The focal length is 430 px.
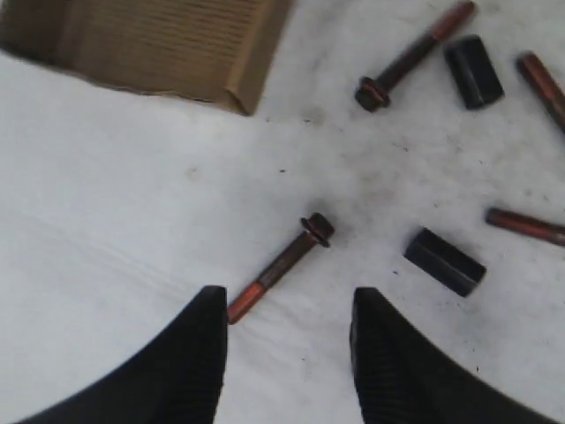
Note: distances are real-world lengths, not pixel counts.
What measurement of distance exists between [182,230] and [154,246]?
0.019 metres

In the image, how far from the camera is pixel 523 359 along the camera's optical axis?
0.202 meters

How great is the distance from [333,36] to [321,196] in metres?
0.088

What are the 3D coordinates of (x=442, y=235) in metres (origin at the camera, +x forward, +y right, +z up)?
(0.215, 0.078, -0.021)

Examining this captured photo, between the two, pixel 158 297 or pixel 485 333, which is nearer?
pixel 485 333

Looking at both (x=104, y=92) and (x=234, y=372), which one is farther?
(x=104, y=92)

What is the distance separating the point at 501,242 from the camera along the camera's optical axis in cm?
21.0

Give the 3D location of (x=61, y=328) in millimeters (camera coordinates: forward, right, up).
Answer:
(253, -128, -78)

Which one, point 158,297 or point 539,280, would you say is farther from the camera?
point 158,297

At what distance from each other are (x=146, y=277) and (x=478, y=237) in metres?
0.176

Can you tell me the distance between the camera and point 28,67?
11.01 inches

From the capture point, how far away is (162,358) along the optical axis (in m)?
0.079

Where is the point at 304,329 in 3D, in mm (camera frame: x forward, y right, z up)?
(224, 11, -70)

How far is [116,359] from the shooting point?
0.801 feet

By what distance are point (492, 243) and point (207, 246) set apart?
14.5 centimetres

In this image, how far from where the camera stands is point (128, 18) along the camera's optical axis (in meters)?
0.267

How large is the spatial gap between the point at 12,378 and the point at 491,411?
0.279m

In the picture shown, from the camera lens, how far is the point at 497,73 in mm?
220

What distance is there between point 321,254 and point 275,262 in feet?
0.080

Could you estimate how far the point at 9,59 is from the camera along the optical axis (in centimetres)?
28.4

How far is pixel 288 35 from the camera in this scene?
0.246 m
